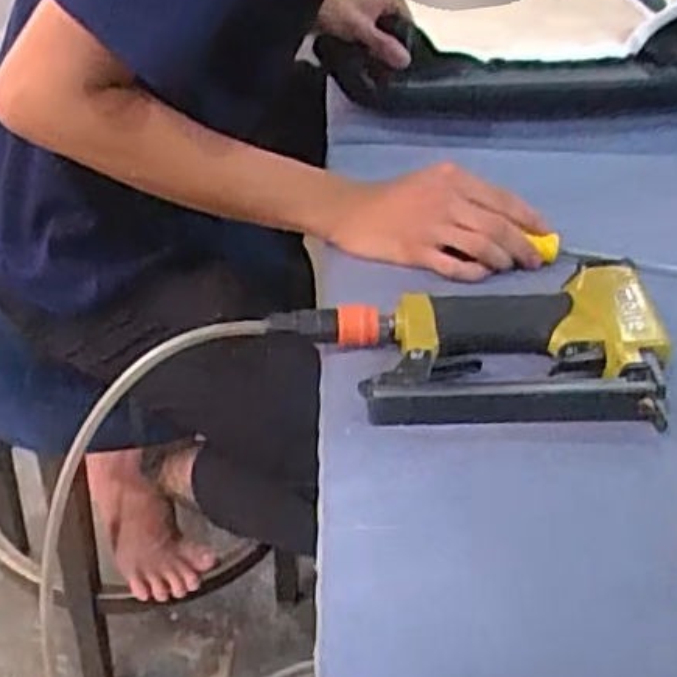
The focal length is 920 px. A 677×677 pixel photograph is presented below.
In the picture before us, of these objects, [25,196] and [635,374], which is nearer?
[635,374]

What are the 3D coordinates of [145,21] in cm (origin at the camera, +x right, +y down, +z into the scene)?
(-15.7, -25.8, 74.1)

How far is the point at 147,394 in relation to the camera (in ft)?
2.80

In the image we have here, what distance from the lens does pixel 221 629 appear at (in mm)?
1418

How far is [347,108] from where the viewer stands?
0.99 metres

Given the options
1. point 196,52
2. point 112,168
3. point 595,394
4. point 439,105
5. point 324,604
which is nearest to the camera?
point 324,604

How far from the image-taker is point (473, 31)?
1148 mm

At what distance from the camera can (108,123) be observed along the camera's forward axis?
2.175 feet

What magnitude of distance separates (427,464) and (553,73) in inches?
22.75

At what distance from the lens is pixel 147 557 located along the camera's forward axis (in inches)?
46.05

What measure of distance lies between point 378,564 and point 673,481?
18.3 cm

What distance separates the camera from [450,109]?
0.96 meters

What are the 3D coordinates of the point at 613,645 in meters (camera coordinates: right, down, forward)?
(0.132, 0.147, 0.443)

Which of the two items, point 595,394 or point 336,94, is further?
point 336,94

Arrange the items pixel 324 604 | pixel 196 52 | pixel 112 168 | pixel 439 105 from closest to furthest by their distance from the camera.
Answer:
pixel 324 604, pixel 112 168, pixel 196 52, pixel 439 105

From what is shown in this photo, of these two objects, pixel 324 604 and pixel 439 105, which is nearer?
pixel 324 604

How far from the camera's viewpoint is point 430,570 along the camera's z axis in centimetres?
48.3

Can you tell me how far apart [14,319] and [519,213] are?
50.9 centimetres

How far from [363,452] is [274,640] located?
963 millimetres

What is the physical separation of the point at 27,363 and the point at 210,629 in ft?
2.19

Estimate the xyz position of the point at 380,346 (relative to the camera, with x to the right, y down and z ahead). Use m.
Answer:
(0.029, 0.005, 0.635)

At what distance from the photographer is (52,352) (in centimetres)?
90.0

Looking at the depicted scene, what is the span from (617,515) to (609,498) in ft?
0.04
